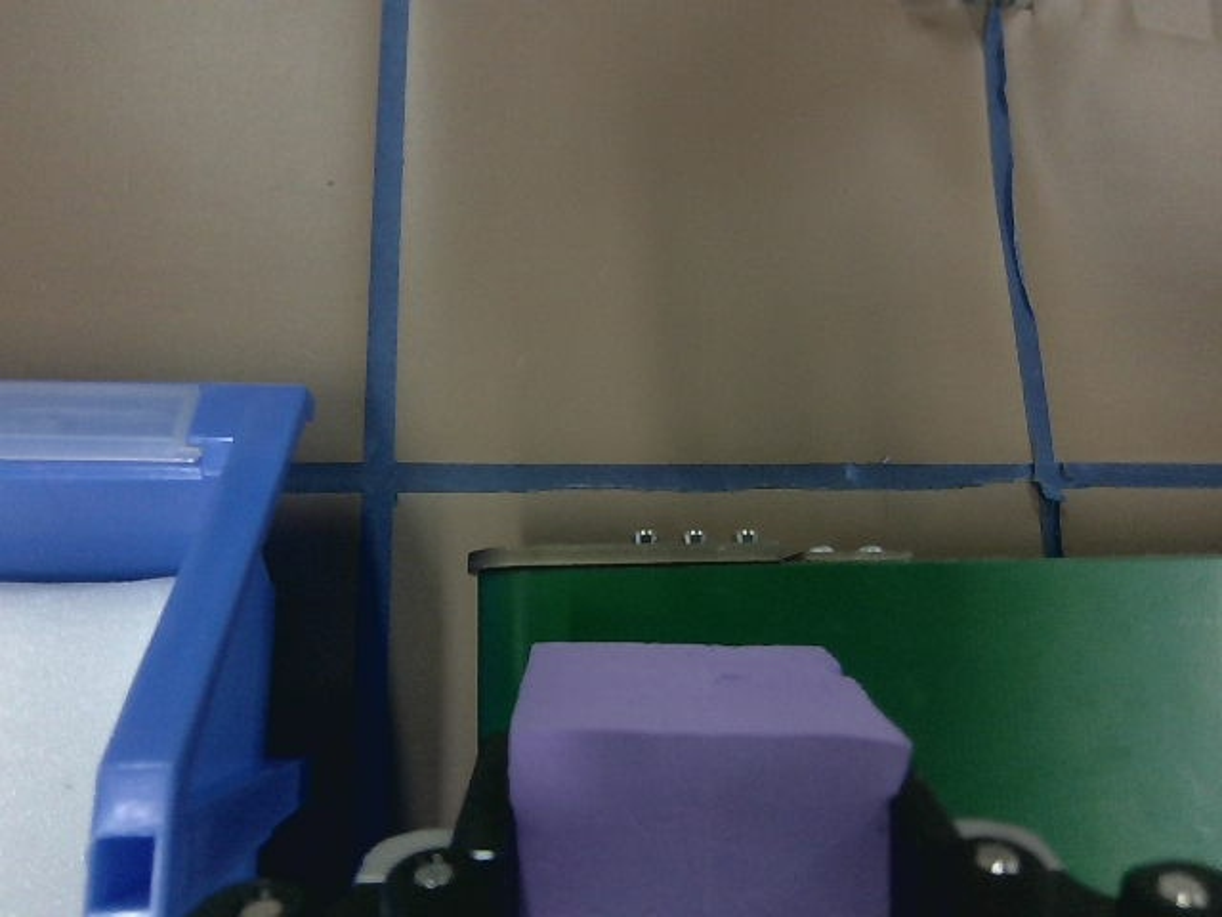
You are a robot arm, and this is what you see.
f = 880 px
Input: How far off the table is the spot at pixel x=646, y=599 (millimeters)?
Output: 72 mm.
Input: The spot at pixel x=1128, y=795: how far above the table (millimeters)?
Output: 69 mm.
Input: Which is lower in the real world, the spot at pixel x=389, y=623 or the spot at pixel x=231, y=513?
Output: The spot at pixel x=389, y=623.
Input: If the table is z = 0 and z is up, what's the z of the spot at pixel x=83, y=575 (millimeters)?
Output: 29 mm.
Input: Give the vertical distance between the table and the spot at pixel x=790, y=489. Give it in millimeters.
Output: 0 mm.
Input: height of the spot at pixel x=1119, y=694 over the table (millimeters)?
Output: 69 mm.
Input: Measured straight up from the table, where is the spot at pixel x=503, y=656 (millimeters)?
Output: 70 mm.
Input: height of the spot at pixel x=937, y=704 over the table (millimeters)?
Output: 70 mm.
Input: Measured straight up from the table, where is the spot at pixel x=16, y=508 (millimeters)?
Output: 56 mm.
